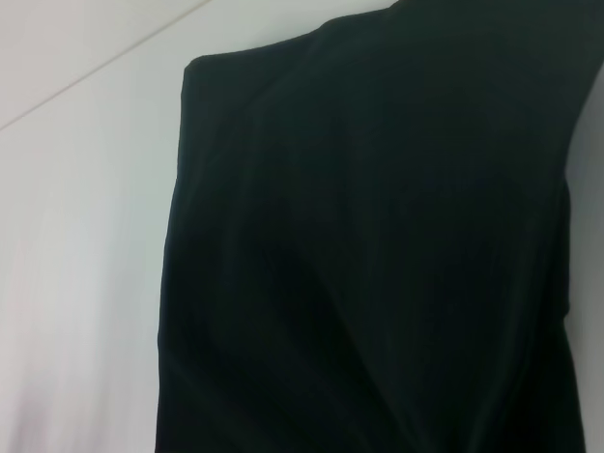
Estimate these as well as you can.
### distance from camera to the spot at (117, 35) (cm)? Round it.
Roughly 54 cm from the viewpoint.

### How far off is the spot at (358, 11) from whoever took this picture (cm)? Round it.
34 cm, roughly.

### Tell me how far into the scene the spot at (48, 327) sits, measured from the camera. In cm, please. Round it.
About 53 cm from the camera.

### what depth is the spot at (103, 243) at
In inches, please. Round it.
19 in from the camera.

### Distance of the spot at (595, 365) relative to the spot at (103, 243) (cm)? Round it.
I get 39 cm.

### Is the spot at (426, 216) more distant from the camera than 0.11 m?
Yes.

